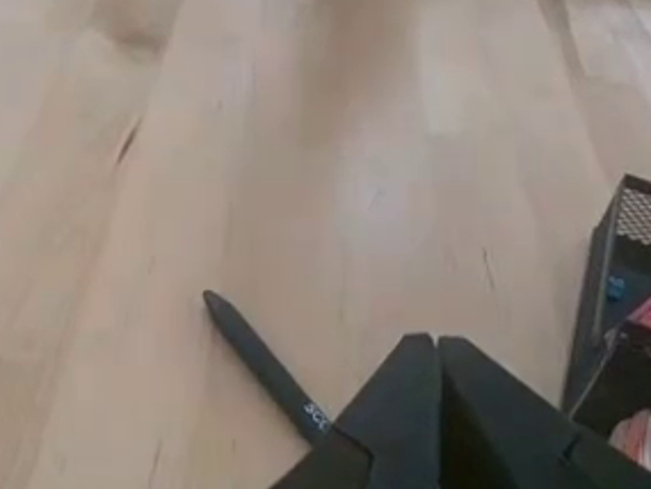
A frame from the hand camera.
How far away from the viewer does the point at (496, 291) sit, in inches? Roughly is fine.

12 inches

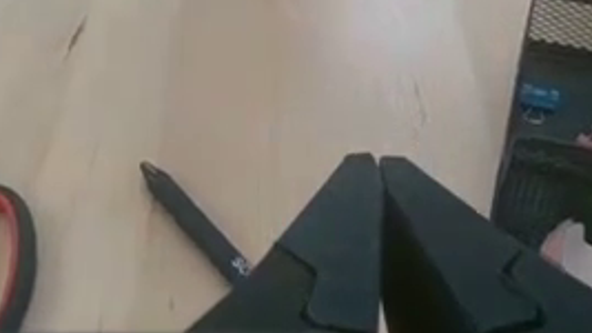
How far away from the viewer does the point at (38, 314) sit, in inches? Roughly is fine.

10 inches

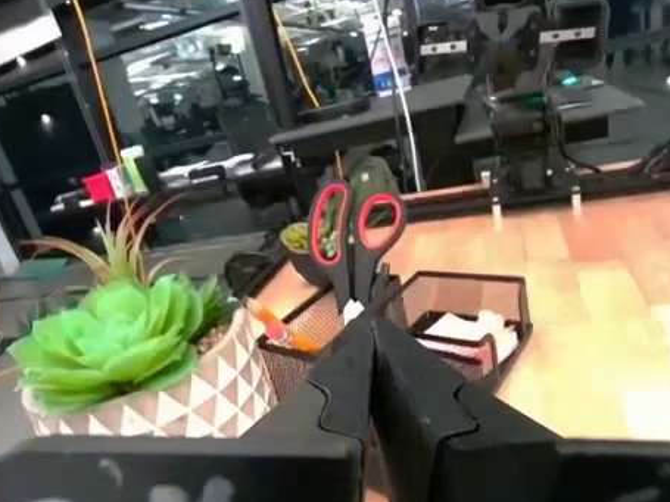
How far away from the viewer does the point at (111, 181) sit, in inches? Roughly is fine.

92 inches

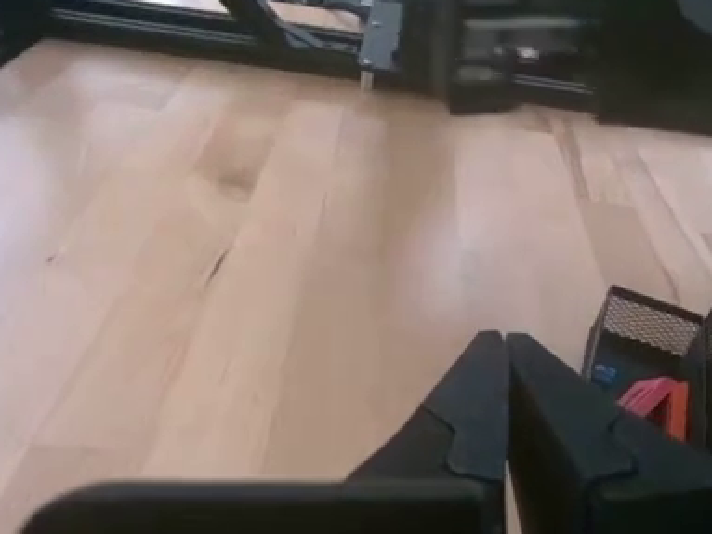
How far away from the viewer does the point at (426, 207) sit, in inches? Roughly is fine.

17 inches

